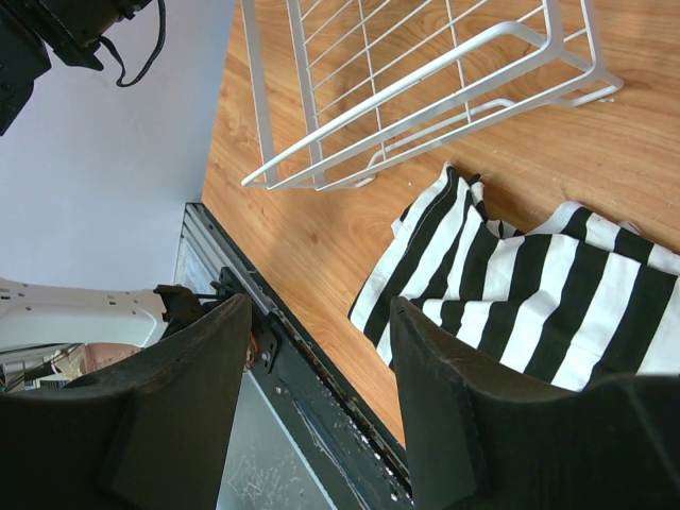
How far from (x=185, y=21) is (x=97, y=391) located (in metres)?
0.738

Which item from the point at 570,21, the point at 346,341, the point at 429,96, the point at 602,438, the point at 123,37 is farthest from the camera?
the point at 123,37

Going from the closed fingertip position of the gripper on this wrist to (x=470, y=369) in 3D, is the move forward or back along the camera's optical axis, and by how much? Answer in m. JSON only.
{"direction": "back", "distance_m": 0.067}

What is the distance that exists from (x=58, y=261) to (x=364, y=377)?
0.637m

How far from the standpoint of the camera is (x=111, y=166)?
28.30 inches

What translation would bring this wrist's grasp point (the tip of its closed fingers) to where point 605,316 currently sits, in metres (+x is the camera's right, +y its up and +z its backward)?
(0.177, -0.021, -0.112)

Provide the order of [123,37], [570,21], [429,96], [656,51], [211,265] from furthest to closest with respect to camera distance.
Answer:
[211,265] > [123,37] > [429,96] > [570,21] > [656,51]

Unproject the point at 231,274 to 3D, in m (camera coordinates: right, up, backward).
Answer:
(-0.178, -0.038, -0.696)

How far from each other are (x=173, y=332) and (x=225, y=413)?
1.540 feet

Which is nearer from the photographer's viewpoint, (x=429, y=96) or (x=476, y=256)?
(x=476, y=256)

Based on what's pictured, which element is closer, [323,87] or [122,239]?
[323,87]

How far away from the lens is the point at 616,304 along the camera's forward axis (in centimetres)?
25.6

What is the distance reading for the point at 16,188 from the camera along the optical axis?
25.88 inches

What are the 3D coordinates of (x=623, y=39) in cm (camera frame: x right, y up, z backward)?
(18.0, 13.3, -25.7)

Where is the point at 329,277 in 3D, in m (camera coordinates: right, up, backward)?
(-0.009, -0.031, -0.497)

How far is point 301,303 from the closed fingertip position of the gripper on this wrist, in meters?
0.402

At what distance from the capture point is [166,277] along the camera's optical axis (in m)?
0.914

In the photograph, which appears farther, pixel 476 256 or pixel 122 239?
pixel 122 239

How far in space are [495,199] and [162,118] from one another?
61.5cm

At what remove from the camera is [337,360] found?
495 millimetres

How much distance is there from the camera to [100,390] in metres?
0.066

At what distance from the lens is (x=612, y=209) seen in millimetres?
266

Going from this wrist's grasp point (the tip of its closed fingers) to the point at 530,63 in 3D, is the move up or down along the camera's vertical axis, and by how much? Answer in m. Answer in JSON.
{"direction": "up", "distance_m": 0.111}

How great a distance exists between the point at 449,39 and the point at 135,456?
38.0cm

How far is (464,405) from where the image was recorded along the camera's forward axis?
6.5 centimetres

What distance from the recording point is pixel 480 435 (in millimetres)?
58

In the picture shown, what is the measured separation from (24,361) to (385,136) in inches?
29.40
